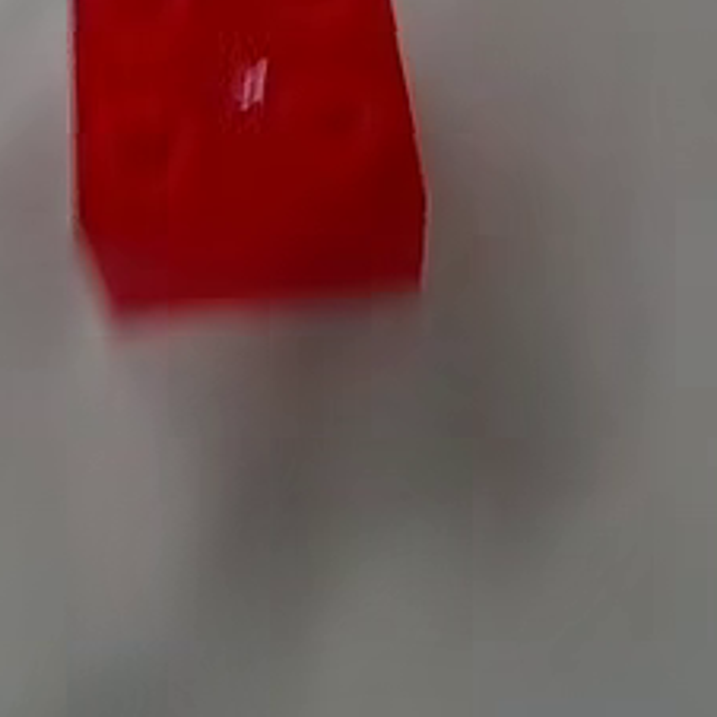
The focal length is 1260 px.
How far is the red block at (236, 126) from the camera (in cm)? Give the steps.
True size ≈ 3.3 cm
Edge pixels: (70, 143), (411, 110)
Size in the image = √((411 − 70)² + (143 − 110)²) = 343 px
Distance = focal length × true size / size in the image = 1260 × 3.3 / 343 = 12.1 cm
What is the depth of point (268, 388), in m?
0.130
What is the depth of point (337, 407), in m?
0.128
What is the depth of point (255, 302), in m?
0.132
